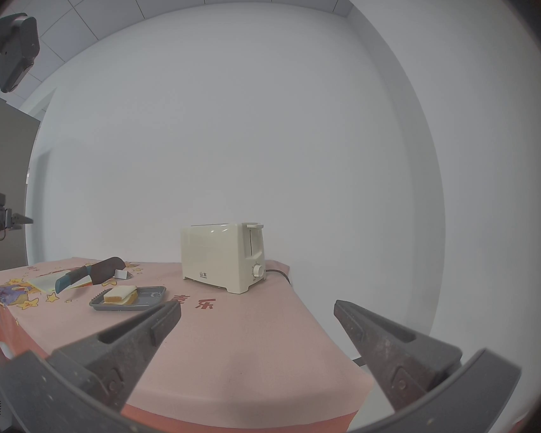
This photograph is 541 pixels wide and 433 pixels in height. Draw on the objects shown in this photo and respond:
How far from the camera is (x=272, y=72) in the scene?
0.70 metres

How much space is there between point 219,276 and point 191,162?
0.53 meters

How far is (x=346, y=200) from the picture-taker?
0.68 m

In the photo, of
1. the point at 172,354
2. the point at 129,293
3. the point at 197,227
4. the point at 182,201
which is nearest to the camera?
the point at 172,354

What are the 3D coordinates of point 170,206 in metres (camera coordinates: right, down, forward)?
(-0.431, -0.046, 0.639)

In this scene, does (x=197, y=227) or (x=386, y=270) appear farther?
(x=386, y=270)

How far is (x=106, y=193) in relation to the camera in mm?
622

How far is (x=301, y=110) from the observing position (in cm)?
69.5

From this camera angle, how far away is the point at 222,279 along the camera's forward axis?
0.36m

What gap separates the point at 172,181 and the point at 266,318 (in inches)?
26.35

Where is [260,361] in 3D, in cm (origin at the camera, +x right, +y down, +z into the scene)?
(-0.9, 17.3, 15.5)

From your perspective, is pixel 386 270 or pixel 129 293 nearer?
pixel 129 293

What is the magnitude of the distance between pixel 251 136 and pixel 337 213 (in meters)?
0.50

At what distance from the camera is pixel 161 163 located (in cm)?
64.5

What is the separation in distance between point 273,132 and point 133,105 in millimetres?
838

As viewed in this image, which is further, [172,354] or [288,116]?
[288,116]

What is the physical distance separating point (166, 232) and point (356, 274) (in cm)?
86.2

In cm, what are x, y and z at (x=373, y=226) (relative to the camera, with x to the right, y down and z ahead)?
(47.2, 4.3, 68.6)

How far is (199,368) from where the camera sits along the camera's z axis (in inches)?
5.23

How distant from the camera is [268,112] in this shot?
2.244 feet

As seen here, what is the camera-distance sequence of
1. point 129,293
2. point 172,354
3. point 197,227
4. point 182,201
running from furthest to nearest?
1. point 182,201
2. point 197,227
3. point 129,293
4. point 172,354

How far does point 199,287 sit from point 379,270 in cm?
76.7

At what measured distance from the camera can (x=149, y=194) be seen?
0.64 m
